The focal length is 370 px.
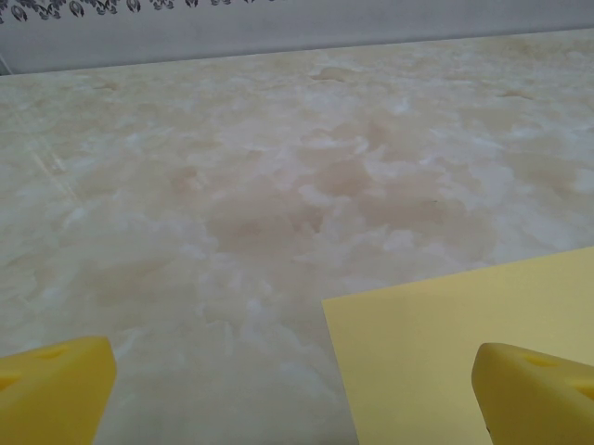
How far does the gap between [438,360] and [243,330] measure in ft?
0.301

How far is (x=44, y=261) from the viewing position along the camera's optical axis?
8.38 inches

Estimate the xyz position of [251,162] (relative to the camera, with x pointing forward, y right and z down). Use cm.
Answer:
(26.1, -2.8, -4.5)

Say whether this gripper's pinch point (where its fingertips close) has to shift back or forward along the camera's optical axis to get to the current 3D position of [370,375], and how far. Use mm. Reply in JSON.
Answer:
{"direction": "forward", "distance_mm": 68}

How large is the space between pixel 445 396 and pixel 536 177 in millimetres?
163

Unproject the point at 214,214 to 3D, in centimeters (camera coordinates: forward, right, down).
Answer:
(23.0, -4.8, -0.7)

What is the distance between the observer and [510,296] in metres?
0.183

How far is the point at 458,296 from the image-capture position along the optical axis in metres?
0.185

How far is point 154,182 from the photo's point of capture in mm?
253

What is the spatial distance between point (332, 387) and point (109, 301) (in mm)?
124

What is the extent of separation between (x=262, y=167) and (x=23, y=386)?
0.206m

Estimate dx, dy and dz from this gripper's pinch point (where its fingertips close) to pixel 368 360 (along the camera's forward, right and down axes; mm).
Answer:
(72, 34, 27)

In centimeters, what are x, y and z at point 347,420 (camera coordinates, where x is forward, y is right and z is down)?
(15.0, 2.3, 8.1)

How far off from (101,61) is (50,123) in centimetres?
10.6

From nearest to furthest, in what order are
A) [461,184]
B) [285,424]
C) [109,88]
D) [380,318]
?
[285,424] < [380,318] < [461,184] < [109,88]

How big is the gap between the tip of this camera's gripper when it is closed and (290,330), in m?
0.086

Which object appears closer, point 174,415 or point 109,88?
point 174,415

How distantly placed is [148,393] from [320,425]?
0.077m

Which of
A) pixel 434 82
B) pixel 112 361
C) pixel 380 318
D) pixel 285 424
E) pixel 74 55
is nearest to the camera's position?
pixel 112 361

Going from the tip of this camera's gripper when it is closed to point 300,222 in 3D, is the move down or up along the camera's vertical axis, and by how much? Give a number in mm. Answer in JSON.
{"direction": "up", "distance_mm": 36}

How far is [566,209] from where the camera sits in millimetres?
218

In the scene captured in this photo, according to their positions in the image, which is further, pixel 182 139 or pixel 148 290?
pixel 182 139

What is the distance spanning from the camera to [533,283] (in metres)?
0.187

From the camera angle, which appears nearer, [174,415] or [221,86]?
[174,415]

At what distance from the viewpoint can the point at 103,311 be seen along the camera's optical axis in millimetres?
190

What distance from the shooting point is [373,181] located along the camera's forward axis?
0.242 metres

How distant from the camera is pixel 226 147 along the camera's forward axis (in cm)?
27.4
